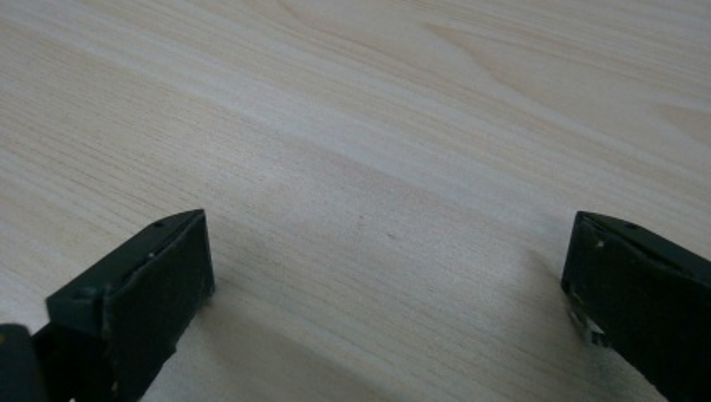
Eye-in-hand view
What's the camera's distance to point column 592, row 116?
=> It's about 4.9in away.
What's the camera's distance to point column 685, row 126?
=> It's about 4.8in away.
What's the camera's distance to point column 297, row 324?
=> It's about 3.7in away.
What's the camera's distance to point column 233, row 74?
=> It's about 5.3in away.
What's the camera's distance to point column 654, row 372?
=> It's about 2.5in away.
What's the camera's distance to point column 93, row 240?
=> It's about 4.1in away.
